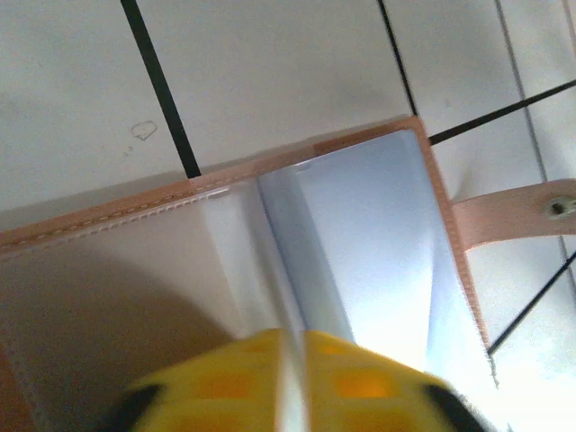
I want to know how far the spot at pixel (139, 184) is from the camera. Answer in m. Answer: 0.09
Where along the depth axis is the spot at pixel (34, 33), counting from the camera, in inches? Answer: 3
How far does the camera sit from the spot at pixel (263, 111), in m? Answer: 0.11
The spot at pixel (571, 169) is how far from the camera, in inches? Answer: 9
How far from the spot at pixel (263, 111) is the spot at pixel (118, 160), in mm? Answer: 45
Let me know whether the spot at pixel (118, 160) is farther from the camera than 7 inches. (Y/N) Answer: N
